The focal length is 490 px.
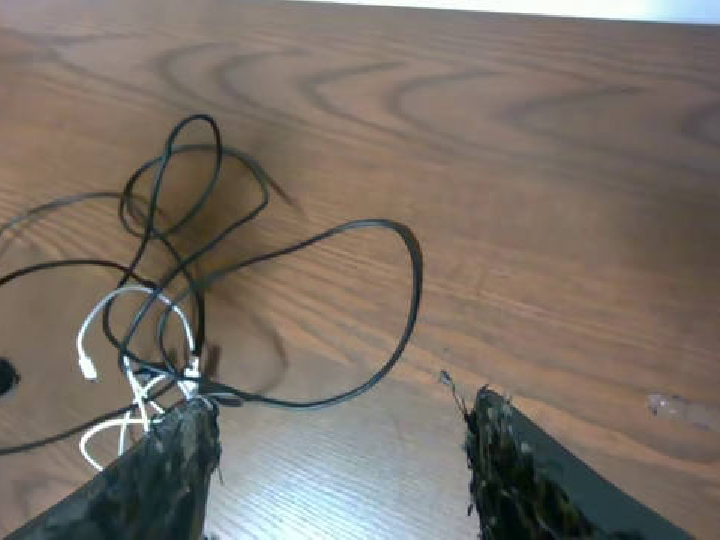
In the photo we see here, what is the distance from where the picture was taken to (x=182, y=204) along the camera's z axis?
1.599ft

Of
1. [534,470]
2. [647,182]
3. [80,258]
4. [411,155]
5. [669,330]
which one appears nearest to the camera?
[534,470]

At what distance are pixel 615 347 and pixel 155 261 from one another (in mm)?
410

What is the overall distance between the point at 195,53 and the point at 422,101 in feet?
0.909

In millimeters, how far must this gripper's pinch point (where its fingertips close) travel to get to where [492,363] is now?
301

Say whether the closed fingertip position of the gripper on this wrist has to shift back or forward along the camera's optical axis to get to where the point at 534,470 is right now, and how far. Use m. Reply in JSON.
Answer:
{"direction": "back", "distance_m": 0.024}

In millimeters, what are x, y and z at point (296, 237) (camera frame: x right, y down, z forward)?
(-59, -30, 445)

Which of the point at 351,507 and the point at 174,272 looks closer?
the point at 351,507

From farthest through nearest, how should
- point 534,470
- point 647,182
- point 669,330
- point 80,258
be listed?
1. point 80,258
2. point 647,182
3. point 669,330
4. point 534,470

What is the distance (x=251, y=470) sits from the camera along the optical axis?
395mm

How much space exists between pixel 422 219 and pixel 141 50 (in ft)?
1.356

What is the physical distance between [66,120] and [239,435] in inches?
17.36

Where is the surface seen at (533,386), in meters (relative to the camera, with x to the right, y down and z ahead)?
(0.126, 0.085, 0.363)

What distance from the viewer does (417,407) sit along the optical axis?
14.89 inches

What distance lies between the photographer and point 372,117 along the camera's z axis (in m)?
0.461

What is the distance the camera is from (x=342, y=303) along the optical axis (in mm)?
416

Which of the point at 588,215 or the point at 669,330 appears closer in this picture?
the point at 669,330

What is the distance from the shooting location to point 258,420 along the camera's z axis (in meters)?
0.405

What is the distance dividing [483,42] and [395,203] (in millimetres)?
174

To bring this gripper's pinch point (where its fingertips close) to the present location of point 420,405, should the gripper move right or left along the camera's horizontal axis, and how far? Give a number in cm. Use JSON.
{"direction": "right", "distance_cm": 5.2}

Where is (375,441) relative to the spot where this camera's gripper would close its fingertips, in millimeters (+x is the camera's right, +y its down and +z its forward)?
(18, 98, 284)

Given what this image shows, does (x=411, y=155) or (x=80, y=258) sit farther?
(x=80, y=258)

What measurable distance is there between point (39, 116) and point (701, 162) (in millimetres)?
698

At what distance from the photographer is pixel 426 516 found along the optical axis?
0.356 meters

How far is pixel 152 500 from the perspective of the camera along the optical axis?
64 mm

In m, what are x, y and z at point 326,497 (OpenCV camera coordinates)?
(-0.027, 0.176, 0.376)

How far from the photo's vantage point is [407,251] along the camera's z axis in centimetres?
41.5
